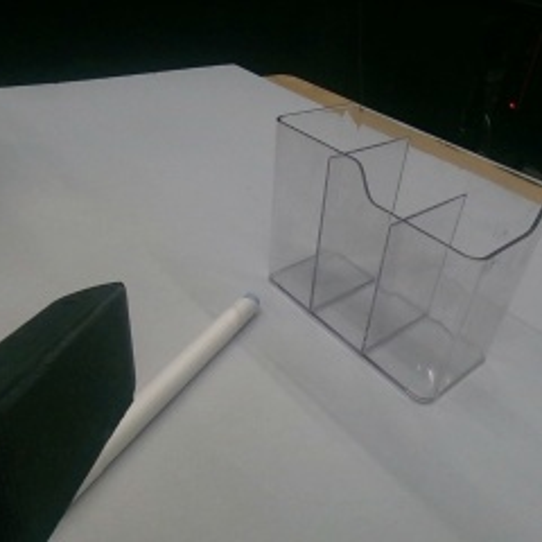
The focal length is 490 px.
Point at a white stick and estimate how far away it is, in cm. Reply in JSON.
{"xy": [179, 371], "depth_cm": 22.6}
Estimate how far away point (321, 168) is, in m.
0.231
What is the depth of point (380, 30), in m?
1.614
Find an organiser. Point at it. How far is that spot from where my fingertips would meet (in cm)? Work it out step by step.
Where the fingertips would meet: pixel (336, 299), depth: about 11.2 cm
Organiser: pixel (405, 233), depth: about 20.5 cm
Forward = object depth - fingertip depth = 20.5 - 11.2 = 9.3 cm
Right of the fingertips: about 3.6 cm
Down from the fingertips: about -2.2 cm
Distance = sqrt(forward^2 + right^2 + down^2) = sqrt(9.3^2 + 3.6^2 + (-2.2)^2) = 10.2 cm
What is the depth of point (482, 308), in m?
0.209
